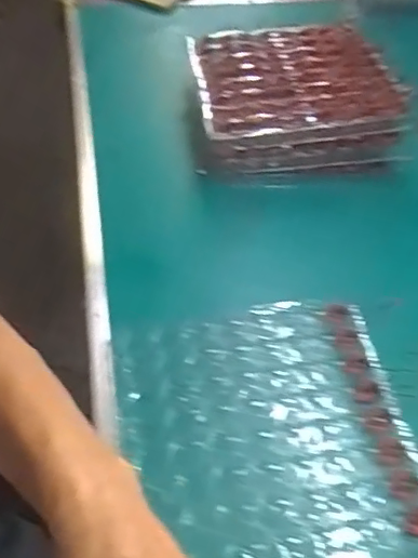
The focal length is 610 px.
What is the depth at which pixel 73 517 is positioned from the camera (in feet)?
0.92

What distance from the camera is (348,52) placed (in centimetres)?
92.1

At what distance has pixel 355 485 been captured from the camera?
1.913 feet

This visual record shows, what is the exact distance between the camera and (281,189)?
0.88 meters

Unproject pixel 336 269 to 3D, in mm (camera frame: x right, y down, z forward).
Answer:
(174, -13, 827)

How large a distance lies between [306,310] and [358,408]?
12.9 cm

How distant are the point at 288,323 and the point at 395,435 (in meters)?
0.16

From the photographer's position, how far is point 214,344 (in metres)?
0.67

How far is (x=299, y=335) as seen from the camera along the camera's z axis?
2.251 feet

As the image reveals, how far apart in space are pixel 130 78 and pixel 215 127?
419 mm

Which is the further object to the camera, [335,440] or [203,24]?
[203,24]

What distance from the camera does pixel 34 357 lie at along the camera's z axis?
1.138ft

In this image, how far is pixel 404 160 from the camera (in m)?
0.88

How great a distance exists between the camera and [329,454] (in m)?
0.60

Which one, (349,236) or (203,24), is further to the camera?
(203,24)

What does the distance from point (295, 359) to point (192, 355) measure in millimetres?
113

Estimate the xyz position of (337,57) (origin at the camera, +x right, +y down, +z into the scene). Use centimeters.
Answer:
(19.8, -34.1, 92.4)

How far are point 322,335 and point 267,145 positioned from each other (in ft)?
0.95

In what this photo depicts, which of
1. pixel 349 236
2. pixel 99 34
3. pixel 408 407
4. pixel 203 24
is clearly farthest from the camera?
pixel 203 24

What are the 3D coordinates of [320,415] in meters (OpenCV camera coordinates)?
(0.115, 0.140, 0.627)

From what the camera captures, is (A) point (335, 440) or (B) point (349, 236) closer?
(A) point (335, 440)

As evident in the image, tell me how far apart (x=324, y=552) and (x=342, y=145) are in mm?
526

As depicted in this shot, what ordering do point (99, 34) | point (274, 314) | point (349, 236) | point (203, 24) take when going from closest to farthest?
point (274, 314) → point (349, 236) → point (99, 34) → point (203, 24)
